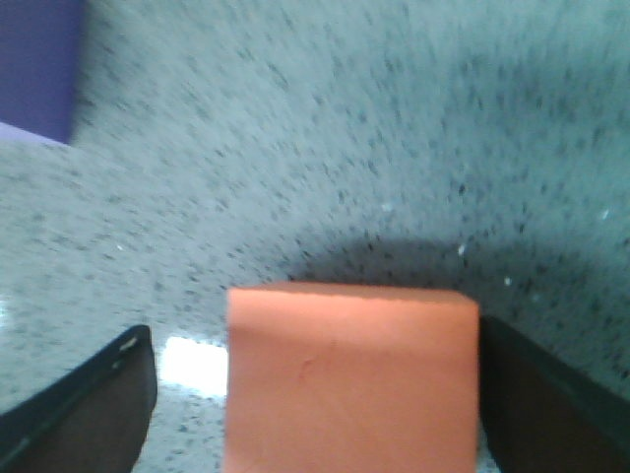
Prompt: Compared with the purple cube at column 40, row 68, does the orange cube at column 351, row 379 need the focus ring turned more toward infinity?
Response: no

Prompt: Which way should the wrist shift in the image, right or left, to go from hovering above the purple cube at column 40, row 68 to hovering above the orange cube at column 351, row 379?
Response: right

Prompt: If a tool must reach the orange cube at column 351, row 379 from the side not facing the purple cube at column 40, row 68, is that left or right, from the camera's view?
Response: right

